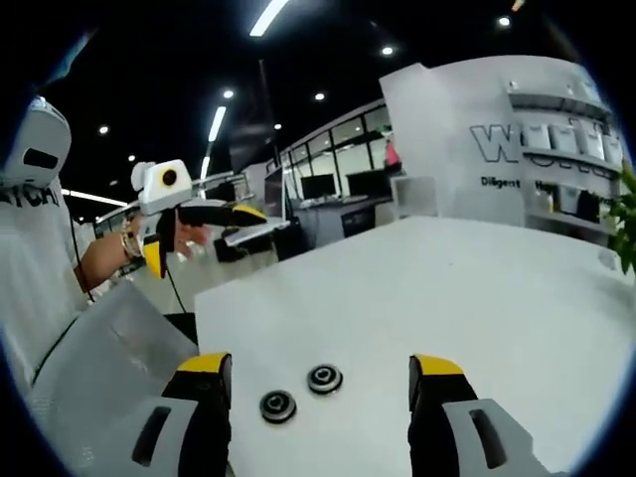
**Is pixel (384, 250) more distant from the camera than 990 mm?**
No

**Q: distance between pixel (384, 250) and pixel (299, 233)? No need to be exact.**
2336 mm

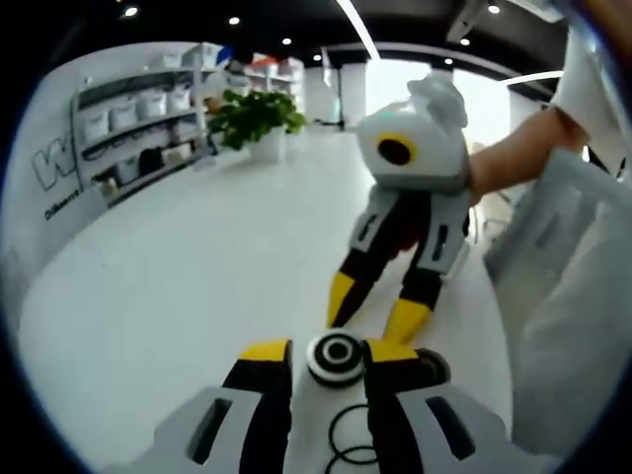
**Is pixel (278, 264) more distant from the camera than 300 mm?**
No

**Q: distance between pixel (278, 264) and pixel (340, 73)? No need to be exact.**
2146 mm

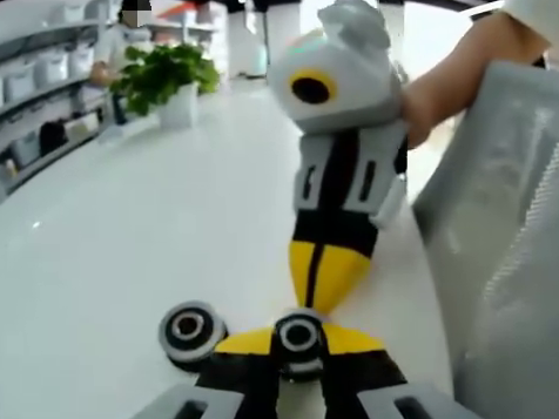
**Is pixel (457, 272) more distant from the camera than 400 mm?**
No

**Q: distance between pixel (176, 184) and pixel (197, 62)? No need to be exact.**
509 mm

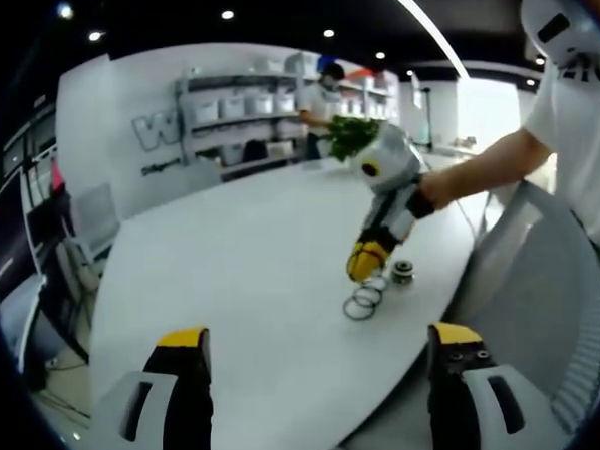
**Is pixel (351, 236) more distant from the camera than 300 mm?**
Yes

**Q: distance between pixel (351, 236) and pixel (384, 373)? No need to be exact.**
317 mm

